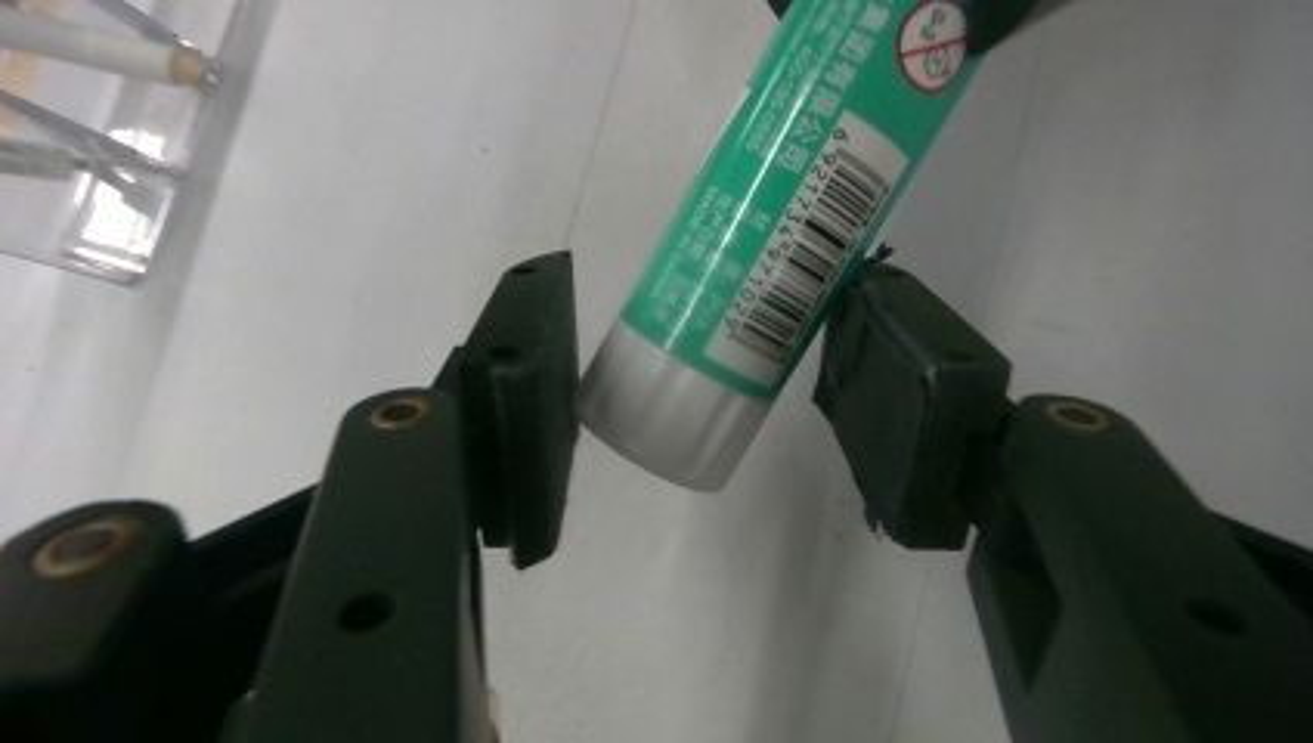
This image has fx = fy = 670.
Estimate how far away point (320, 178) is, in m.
0.203
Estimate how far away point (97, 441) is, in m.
0.223
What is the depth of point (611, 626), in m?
0.139
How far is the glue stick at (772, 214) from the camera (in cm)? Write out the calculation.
Real size ≈ 2.2 cm
Edges: (700, 171), (857, 265)
Size in pixels = √((857 - 700)² + (265 - 171)²) = 183 px
Distance = focal length × real size / size in pixels = 670 × 2.2 / 183 = 8.1 cm
